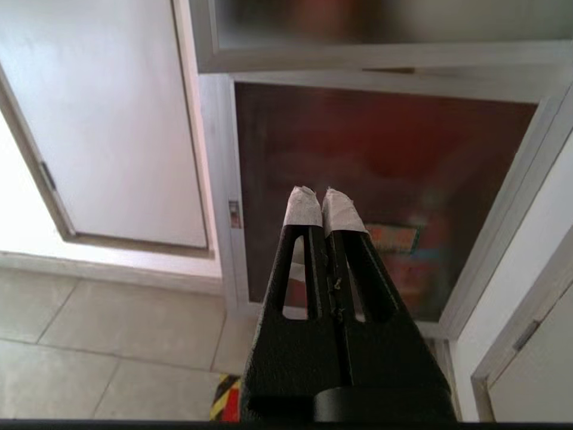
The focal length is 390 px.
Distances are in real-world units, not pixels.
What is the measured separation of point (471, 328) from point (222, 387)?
0.752 meters

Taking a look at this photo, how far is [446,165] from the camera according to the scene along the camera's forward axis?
789 millimetres

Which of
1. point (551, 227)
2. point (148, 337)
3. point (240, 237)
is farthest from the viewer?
point (148, 337)

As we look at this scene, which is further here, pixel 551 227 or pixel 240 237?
pixel 240 237

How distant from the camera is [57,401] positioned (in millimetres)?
1150

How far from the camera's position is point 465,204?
841 mm

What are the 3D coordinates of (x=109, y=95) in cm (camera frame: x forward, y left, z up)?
(103.7, 47.2, 31.8)

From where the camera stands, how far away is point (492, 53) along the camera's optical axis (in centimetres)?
60.2

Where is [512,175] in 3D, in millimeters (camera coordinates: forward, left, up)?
(773, -451, 78)

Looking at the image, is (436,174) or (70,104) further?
(70,104)

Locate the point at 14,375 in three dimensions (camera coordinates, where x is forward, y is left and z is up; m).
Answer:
(1.206, 0.849, -0.502)

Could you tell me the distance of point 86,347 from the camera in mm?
1286

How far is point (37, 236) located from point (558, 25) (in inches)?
62.77

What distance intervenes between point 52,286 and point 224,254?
0.852 m

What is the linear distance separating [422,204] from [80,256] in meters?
1.237

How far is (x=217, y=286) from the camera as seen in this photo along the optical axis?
1.433 m

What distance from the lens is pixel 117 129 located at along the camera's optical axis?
3.611 feet

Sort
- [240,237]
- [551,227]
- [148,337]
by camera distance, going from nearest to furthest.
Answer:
[551,227] < [240,237] < [148,337]

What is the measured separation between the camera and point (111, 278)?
1483 mm

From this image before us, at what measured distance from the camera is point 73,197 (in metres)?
1.299

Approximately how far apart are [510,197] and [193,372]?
1.026m

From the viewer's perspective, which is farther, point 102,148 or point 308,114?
point 102,148

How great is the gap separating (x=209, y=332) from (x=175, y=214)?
424 millimetres
